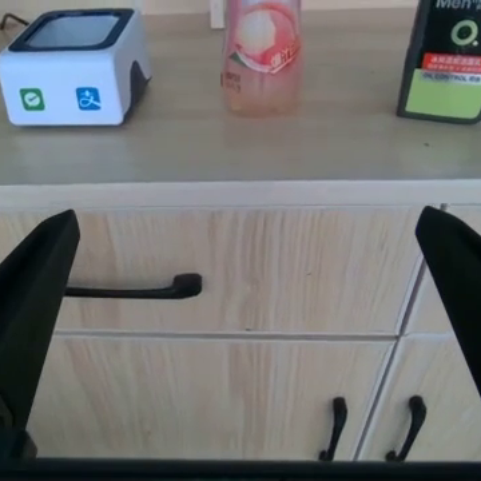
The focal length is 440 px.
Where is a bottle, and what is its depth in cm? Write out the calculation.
Position in the image: (263, 68)
Edge pixels: (223, 58), (301, 58)
Apparent size = 301 - 223 = 78 px
True size ≈ 5.9 cm
Depth = focal length × true size / apparent size = 440 × 5.9 / 78 = 33.3 cm
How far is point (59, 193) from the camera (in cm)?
29.6
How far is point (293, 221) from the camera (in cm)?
31.7
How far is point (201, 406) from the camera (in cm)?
46.7
